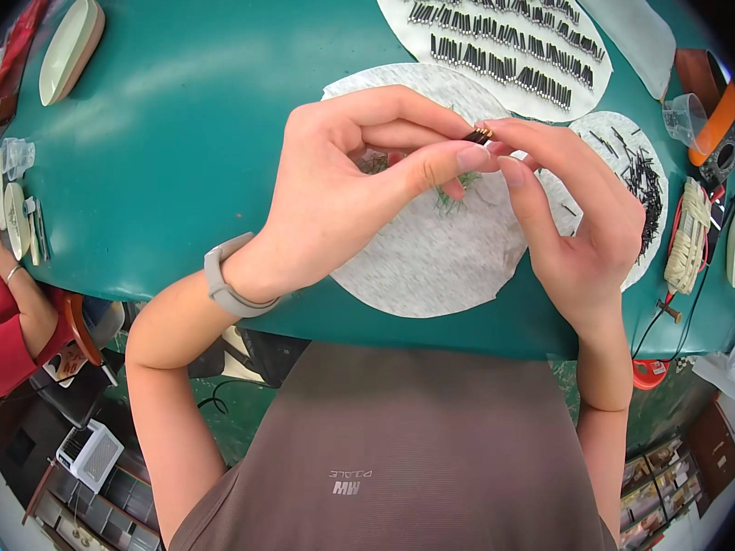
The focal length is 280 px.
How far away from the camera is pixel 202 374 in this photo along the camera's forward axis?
502 mm

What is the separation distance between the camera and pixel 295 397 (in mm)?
255

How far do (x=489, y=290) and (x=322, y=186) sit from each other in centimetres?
16.9

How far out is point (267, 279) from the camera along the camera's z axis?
5.85 inches

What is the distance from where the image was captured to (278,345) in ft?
1.545

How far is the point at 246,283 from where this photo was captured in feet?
0.505

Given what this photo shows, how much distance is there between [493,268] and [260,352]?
40.1 cm

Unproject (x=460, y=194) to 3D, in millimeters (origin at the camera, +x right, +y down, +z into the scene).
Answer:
(54, -47, 155)

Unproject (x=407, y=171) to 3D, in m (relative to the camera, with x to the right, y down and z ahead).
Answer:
(0.019, -0.047, 0.122)

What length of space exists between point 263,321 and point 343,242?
0.241 meters

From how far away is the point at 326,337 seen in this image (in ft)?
1.068

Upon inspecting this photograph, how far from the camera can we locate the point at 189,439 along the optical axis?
178 mm

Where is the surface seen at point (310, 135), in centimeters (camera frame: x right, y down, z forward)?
(-2.3, -6.0, 10.8)

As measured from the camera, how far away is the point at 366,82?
0.163m

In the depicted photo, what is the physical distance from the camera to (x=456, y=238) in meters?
0.209

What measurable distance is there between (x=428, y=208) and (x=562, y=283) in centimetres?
10.8
